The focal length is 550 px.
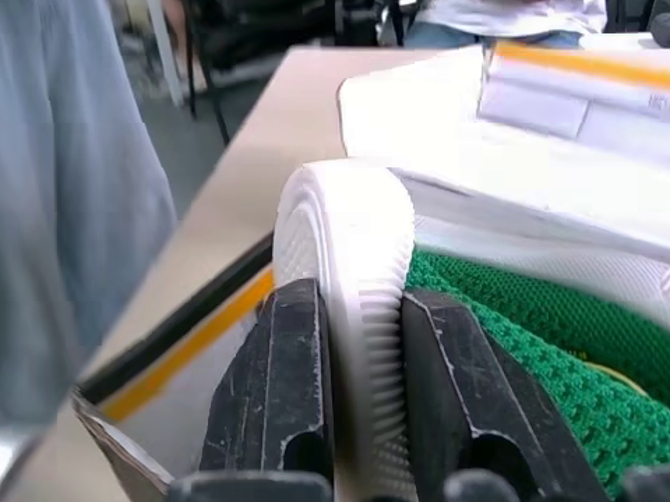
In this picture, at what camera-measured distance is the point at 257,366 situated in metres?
0.068

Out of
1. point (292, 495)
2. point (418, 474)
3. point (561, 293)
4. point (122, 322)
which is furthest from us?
point (122, 322)

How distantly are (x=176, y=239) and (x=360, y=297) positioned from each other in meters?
0.294

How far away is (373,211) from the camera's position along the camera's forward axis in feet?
0.305

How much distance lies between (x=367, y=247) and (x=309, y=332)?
21 millimetres

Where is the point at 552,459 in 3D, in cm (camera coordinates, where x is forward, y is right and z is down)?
(6.2, 2.5, 2.4)

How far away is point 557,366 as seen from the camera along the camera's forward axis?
0.101m

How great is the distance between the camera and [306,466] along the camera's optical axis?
0.061 m

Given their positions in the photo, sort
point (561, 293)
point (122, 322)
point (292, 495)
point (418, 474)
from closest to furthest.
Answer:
point (292, 495) → point (418, 474) → point (561, 293) → point (122, 322)

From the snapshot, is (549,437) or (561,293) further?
(561,293)

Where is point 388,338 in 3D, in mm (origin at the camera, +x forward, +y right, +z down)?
(85, 8, 14)

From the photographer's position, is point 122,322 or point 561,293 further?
point 122,322

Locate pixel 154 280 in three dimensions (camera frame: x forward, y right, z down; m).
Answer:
(0.317, -0.105, 0.018)

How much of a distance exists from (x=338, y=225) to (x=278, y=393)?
1.38 inches

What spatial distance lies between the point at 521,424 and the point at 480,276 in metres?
0.066

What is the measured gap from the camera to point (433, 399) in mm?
70

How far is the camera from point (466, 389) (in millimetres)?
64

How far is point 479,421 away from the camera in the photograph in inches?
2.41

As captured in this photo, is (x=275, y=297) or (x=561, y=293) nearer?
(x=275, y=297)

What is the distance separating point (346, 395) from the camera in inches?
3.24

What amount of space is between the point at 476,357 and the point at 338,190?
0.128ft

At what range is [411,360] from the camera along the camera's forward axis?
81 millimetres

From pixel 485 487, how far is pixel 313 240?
5.0cm
